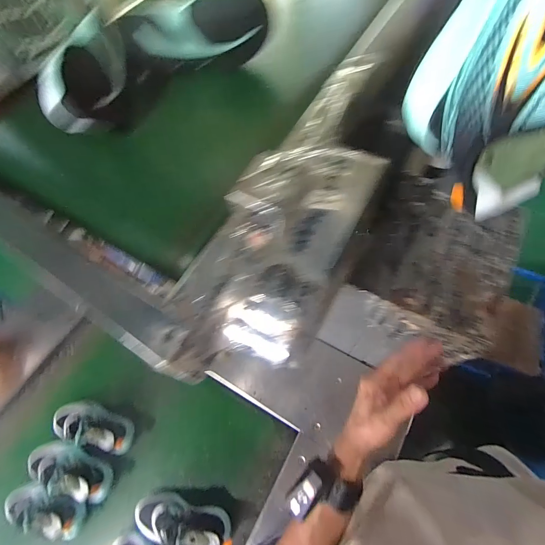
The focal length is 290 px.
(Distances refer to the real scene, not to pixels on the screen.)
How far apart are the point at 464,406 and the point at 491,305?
3.848 ft

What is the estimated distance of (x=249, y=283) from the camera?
0.890ft

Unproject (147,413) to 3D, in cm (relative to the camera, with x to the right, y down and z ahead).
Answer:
(-35.6, 40.1, 84.1)

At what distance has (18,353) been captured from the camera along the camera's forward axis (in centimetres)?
98.3

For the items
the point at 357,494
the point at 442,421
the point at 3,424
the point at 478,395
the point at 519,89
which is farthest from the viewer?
the point at 442,421

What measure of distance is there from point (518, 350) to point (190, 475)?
114.6cm

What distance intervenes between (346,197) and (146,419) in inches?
33.45

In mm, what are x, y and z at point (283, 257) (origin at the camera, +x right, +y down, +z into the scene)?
(11, -15, 275)

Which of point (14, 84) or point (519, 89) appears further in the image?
point (14, 84)

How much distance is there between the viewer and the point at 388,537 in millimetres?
299

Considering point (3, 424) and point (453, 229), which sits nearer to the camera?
point (453, 229)

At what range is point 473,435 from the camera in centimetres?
130.0

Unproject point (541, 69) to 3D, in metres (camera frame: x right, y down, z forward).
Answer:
(0.129, -0.097, 0.135)

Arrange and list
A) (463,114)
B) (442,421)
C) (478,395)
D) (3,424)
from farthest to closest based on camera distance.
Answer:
(442,421)
(478,395)
(3,424)
(463,114)

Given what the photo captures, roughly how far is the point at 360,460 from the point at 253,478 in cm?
51.8

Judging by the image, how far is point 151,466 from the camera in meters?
0.791

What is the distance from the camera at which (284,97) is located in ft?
1.501

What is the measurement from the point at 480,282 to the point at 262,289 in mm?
424

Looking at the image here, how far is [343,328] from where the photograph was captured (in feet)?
2.720

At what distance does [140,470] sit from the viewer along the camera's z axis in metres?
0.796

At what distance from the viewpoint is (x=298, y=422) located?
78.8 cm

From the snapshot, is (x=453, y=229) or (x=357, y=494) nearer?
(x=357, y=494)

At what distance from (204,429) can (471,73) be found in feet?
2.926
